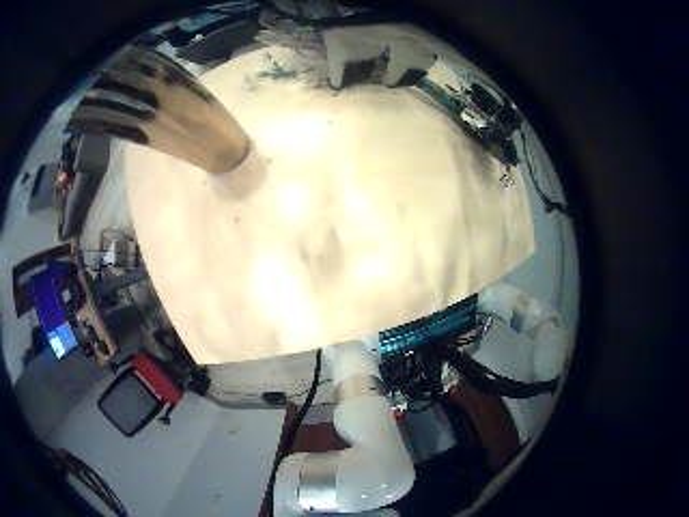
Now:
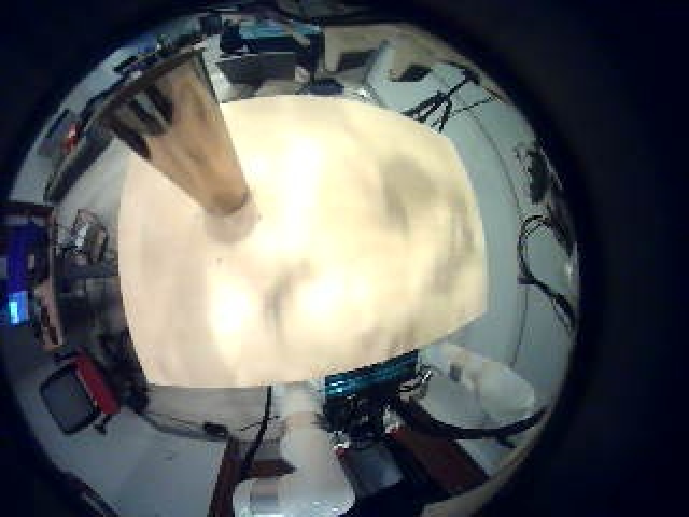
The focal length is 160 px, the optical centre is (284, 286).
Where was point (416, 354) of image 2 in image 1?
[476, 299]
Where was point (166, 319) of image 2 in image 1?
[200, 295]
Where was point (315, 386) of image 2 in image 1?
[368, 345]
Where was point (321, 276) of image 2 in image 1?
[355, 210]
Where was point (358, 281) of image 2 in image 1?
[400, 210]
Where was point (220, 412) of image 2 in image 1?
[278, 379]
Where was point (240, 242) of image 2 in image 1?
[253, 195]
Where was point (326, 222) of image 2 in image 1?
[345, 148]
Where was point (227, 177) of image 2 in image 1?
[214, 127]
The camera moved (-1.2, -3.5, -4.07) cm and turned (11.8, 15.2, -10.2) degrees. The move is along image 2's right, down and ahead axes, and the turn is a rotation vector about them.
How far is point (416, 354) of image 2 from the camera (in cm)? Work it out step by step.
Match in image 1: (476, 299)
Lens distortion: too large to triangulate
Estimated depth ~ 40.5 cm
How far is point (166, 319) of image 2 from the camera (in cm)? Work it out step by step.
Match in image 1: (200, 295)
Lens distortion: too large to triangulate
Estimated depth ~ 31.6 cm
